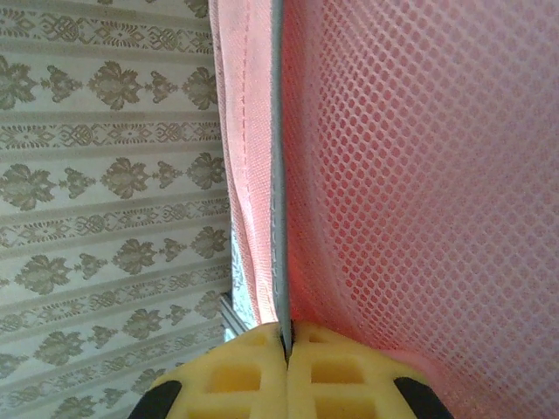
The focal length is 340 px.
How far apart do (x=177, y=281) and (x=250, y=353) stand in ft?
2.045

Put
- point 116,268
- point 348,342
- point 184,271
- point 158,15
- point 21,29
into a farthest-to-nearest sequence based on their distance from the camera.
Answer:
point 184,271
point 116,268
point 158,15
point 21,29
point 348,342

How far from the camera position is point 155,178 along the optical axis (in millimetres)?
575

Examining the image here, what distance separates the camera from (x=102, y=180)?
533mm

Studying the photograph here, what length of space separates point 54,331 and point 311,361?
645 millimetres

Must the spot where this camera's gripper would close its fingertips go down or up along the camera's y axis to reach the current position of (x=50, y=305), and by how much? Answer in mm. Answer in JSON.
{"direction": "down", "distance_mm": 121}

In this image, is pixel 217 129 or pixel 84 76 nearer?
pixel 84 76

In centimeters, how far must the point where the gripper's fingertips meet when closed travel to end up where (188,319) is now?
65.6

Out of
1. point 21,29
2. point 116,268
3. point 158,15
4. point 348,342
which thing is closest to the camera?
point 348,342

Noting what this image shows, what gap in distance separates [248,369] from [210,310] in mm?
682

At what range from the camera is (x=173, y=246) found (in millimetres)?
629

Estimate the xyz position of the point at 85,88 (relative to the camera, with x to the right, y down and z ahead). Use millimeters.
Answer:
(-283, -173, 485)

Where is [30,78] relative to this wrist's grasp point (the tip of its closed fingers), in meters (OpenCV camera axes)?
(-0.337, -0.211, 0.356)

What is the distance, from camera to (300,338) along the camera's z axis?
0.263 feet

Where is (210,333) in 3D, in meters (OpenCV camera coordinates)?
(-0.153, 0.268, 0.730)

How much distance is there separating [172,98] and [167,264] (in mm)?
298

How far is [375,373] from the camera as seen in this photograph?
65mm

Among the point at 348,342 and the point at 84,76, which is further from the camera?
the point at 84,76

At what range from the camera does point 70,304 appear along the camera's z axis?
56.0cm

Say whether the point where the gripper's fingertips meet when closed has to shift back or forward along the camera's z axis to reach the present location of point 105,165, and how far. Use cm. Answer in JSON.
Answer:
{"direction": "forward", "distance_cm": 43.6}

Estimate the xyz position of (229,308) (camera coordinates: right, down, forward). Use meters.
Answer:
(-0.105, 0.198, 0.679)

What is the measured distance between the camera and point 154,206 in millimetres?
589

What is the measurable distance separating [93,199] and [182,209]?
0.144 metres

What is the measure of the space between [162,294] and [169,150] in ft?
0.897

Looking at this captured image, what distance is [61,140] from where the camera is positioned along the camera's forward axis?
48.9 centimetres

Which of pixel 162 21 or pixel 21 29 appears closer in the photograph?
pixel 21 29

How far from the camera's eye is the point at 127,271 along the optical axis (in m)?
0.596
